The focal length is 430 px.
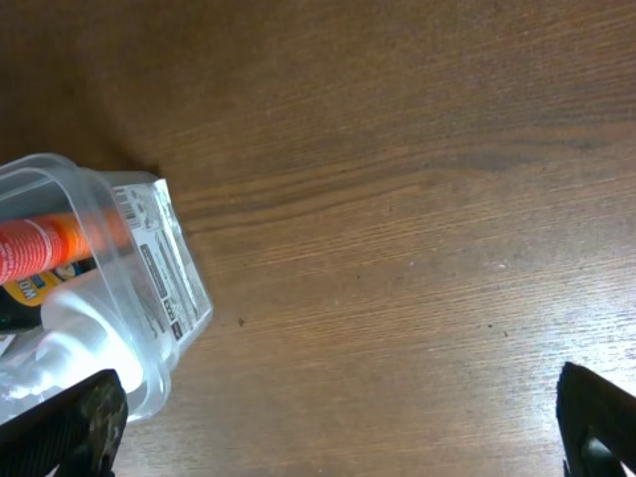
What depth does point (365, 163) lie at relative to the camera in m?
0.269

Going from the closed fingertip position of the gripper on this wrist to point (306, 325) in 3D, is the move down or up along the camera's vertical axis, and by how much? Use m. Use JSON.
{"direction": "down", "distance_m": 0.025}

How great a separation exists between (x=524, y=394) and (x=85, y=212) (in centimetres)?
28.3

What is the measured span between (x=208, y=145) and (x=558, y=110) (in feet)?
0.704

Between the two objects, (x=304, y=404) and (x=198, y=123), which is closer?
(x=198, y=123)

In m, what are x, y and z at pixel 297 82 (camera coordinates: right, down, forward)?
(-0.013, -0.096, 0.265)

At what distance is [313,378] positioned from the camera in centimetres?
30.3

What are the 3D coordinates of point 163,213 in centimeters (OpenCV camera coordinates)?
(-9.6, -1.5, 27.0)

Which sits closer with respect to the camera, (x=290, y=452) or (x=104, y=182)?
(x=104, y=182)

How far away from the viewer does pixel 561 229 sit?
10.23 inches

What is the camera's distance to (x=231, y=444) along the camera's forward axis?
32.5 centimetres

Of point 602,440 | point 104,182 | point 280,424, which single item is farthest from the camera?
point 280,424

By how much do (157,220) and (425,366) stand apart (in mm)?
198

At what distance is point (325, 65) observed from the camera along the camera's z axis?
261 millimetres

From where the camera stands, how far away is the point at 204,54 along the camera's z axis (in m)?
0.270

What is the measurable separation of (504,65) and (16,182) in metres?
0.261

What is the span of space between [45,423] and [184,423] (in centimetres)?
28.4

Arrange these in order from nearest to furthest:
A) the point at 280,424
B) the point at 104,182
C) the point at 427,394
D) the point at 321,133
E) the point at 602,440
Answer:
the point at 602,440
the point at 104,182
the point at 321,133
the point at 427,394
the point at 280,424

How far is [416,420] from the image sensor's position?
11.76 inches

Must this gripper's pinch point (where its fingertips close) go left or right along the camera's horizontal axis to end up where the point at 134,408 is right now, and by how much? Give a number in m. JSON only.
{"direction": "left", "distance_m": 0.091}

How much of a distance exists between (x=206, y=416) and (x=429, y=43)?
29.9 centimetres

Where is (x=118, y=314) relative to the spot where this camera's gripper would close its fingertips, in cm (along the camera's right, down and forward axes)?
(-9.4, 0.1, 10.7)

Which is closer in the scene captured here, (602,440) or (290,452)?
(602,440)

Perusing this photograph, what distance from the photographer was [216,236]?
0.958 ft

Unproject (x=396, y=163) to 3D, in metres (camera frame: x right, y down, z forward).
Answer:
(0.049, -0.046, 0.266)

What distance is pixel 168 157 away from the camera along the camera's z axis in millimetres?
286

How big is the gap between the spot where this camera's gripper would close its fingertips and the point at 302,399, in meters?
0.228
